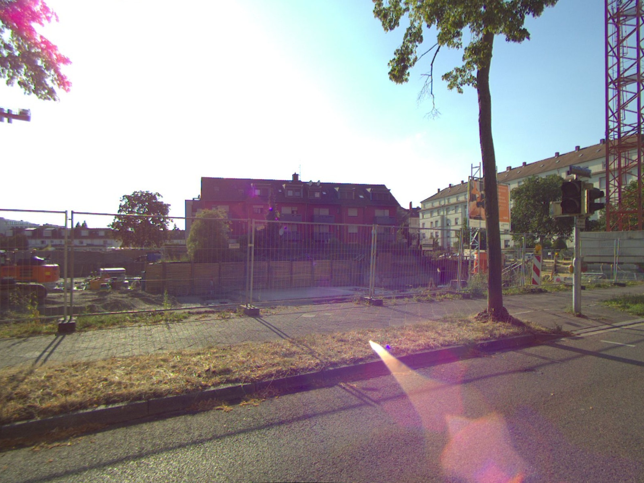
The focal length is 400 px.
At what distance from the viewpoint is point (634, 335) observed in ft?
24.8

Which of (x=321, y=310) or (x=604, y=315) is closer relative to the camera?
(x=321, y=310)

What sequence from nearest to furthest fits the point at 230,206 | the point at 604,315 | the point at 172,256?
the point at 604,315, the point at 172,256, the point at 230,206

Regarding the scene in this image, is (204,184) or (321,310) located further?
(204,184)

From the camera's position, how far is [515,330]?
7241 millimetres

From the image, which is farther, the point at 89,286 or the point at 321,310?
the point at 89,286

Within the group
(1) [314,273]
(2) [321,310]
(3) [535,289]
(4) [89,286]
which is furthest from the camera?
(1) [314,273]

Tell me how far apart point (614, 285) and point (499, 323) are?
10.7 m

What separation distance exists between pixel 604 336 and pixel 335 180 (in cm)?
6773

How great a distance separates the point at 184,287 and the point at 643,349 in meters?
40.1

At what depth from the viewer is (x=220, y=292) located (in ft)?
131

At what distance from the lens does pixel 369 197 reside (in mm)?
70079

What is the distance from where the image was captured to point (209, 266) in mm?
42791

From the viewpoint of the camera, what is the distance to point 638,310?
10472 millimetres

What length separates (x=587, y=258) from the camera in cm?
2813

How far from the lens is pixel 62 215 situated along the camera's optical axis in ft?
21.9

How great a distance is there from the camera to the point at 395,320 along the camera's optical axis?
7663 mm

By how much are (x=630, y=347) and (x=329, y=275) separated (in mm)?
45161

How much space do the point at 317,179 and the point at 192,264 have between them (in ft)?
114

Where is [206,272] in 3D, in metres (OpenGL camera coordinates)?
(-12.69, -3.24, -42.67)

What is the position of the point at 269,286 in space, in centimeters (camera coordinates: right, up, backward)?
(-609, -489, -4480)

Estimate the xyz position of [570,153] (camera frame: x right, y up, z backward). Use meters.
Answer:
(44.60, 15.20, -73.92)

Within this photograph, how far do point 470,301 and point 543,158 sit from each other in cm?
8329
